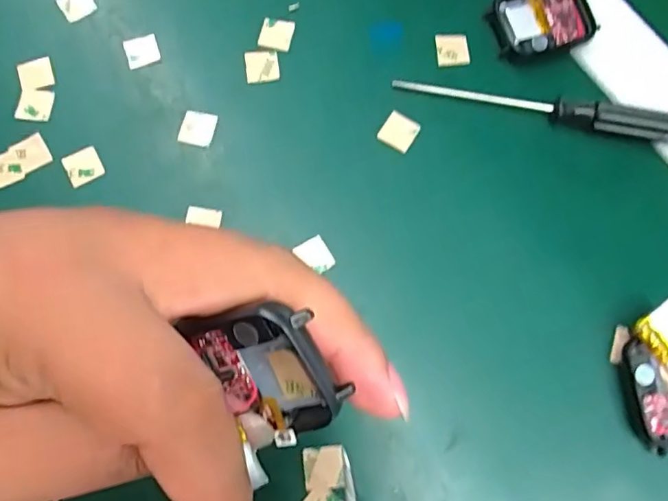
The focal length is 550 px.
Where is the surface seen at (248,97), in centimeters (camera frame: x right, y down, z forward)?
(-4.1, -7.3, 26.2)

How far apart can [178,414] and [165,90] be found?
0.623ft

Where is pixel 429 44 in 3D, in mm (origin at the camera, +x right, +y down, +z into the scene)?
(46, -100, 266)

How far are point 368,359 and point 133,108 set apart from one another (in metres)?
0.18

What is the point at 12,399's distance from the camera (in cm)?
12.1

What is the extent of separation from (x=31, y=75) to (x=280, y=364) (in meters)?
0.20

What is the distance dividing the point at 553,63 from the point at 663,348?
0.14m

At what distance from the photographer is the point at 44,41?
266mm

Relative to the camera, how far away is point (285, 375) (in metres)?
0.15

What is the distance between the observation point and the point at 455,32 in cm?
27.0

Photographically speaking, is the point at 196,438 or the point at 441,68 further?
the point at 441,68

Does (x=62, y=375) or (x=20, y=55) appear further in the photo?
(x=20, y=55)

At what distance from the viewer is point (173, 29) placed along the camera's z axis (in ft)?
0.88

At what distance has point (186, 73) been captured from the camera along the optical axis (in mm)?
263

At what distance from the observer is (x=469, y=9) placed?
0.27m

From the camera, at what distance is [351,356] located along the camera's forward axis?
0.14 m

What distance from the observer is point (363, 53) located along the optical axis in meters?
0.26

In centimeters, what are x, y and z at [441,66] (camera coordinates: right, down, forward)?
(5.2, -8.8, 26.5)

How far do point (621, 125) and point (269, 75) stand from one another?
0.16 metres

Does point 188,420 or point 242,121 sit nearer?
point 188,420
